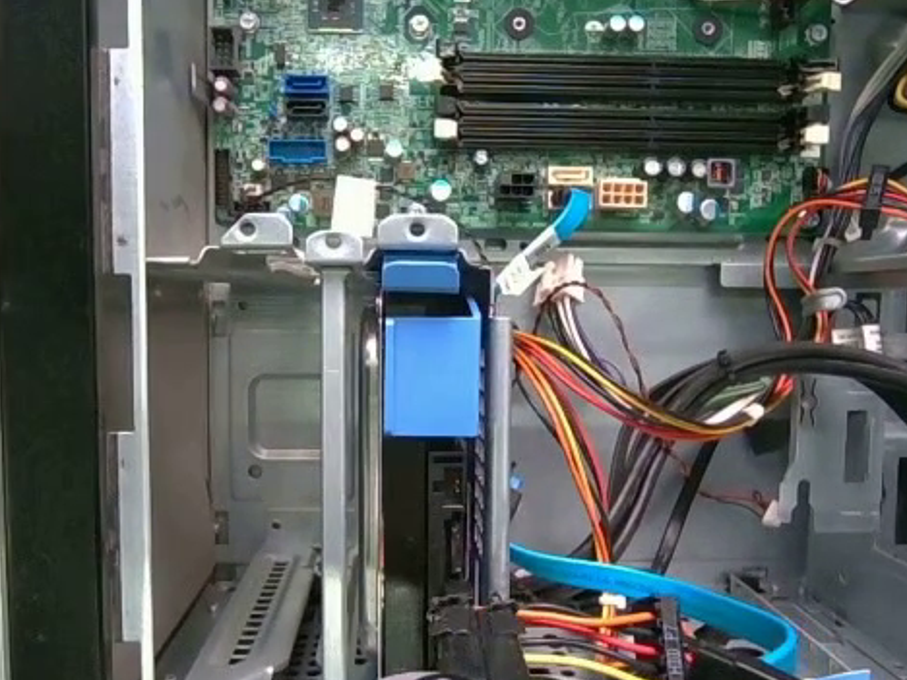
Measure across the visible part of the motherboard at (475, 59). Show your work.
Real size ≈ 23.9 cm
Opposite edges: (210, 59), (826, 59)
Apparent size = 826 - 210 = 616 px
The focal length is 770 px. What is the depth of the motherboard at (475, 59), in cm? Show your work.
Distance = focal length * real size / apparent size = 770 * 23.9 / 616 = 29.9 cm
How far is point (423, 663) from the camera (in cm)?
17.6
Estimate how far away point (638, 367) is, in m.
0.32
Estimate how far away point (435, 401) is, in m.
0.17
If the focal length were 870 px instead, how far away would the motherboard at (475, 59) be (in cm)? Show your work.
Distance = focal length * real size / apparent size = 870 * 23.9 / 616 = 33.8 cm
